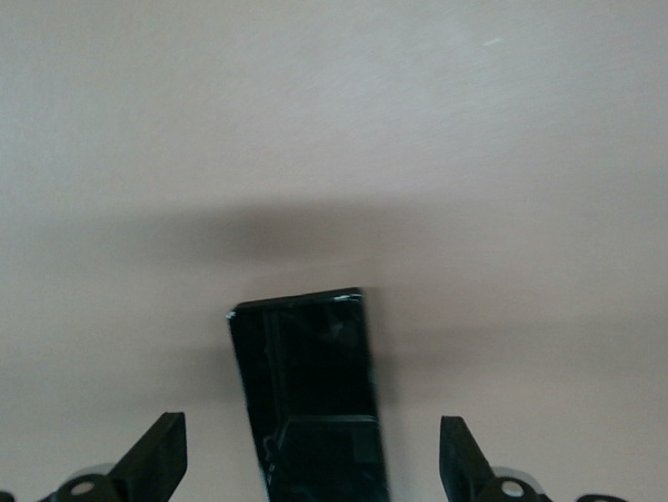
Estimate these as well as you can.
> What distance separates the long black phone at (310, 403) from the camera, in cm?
22.5 centimetres
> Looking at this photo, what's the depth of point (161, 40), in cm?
20.2 centimetres
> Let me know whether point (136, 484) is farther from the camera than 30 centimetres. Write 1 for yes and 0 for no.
0
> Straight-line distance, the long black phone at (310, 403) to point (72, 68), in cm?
20.1 centimetres
